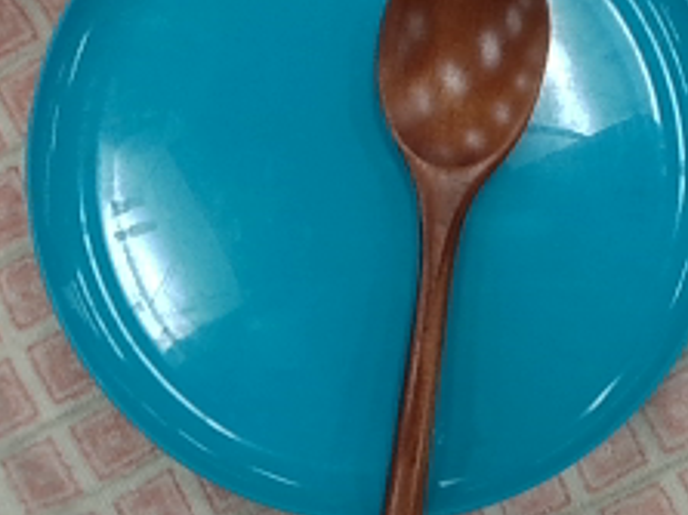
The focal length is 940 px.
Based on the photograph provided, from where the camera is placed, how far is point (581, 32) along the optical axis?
0.794 ft

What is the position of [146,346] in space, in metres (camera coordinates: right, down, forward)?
(-0.050, 0.023, 0.246)

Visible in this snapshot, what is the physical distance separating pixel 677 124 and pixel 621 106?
15 mm

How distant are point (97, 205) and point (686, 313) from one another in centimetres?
15.3

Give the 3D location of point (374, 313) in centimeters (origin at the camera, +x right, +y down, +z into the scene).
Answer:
(0.8, 1.4, 24.3)

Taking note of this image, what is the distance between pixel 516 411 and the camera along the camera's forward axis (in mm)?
237

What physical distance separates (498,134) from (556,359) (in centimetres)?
5.9

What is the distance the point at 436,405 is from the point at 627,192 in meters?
0.07

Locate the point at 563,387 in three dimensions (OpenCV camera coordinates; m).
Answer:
(0.056, 0.033, 0.236)

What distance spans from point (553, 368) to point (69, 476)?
130 millimetres

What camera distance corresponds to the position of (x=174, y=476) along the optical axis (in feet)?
0.83

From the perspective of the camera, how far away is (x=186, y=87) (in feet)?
0.82

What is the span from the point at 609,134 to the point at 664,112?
0.049ft

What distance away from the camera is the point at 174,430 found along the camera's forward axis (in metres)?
0.24

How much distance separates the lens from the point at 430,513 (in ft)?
0.78

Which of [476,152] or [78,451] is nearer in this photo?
[476,152]

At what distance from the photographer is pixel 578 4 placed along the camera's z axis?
0.794 ft

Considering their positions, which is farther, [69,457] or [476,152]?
[69,457]

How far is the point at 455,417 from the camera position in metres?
0.24

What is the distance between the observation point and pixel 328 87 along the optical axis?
24.7 cm
